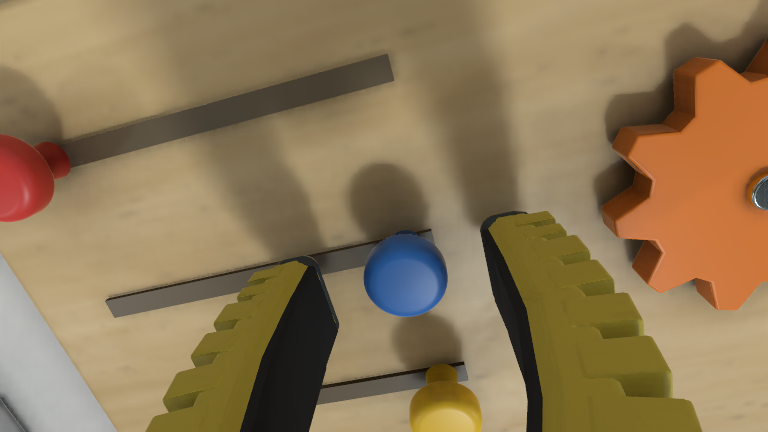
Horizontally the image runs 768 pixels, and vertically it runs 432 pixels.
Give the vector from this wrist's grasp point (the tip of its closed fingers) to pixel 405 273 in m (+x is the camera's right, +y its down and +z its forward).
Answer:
(0.000, -0.004, -0.004)

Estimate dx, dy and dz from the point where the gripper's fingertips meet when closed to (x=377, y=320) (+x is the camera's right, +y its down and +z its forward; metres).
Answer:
(-0.009, 0.020, 0.037)

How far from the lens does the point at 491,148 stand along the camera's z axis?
0.15 meters

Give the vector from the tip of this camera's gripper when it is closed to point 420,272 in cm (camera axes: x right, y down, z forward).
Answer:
(0.4, -0.4, -0.5)

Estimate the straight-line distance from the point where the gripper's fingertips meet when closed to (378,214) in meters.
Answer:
0.03

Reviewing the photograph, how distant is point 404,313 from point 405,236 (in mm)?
24

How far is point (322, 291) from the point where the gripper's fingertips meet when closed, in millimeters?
26

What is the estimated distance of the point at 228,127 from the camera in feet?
0.49

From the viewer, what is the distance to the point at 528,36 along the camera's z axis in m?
0.13

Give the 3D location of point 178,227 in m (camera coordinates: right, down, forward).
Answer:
(-0.075, 0.004, 0.164)

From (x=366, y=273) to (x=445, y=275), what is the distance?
2.4cm

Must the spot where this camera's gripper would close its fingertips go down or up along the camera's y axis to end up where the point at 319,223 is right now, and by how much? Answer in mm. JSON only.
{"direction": "up", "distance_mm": 18}

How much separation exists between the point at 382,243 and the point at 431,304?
2.4 cm

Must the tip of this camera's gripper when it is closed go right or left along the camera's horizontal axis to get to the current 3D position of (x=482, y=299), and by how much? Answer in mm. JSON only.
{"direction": "right", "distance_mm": 30}

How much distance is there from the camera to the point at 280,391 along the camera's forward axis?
100mm

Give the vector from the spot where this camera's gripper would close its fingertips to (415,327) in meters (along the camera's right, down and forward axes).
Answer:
(0.006, 0.022, 0.037)

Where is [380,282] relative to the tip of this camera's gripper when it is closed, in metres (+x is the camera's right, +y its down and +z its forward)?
(-0.008, -0.001, -0.003)

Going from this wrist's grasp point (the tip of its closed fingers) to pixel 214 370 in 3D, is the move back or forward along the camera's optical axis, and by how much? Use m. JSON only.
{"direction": "back", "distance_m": 0.042}

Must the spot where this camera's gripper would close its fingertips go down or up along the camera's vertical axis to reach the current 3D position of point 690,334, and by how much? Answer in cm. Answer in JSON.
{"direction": "down", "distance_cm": 2.4}

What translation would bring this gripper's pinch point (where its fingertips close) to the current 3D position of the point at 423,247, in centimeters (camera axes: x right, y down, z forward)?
(0.5, -1.2, -0.5)
